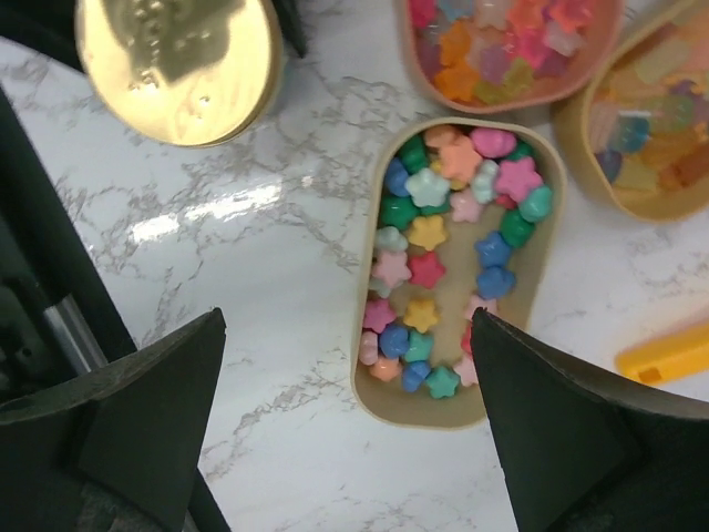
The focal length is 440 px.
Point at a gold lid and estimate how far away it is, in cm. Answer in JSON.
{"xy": [185, 71], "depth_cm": 18.3}
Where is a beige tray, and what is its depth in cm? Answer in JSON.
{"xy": [397, 407], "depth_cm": 28.8}
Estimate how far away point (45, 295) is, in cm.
28.9
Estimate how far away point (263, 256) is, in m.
0.283
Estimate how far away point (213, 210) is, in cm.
27.2
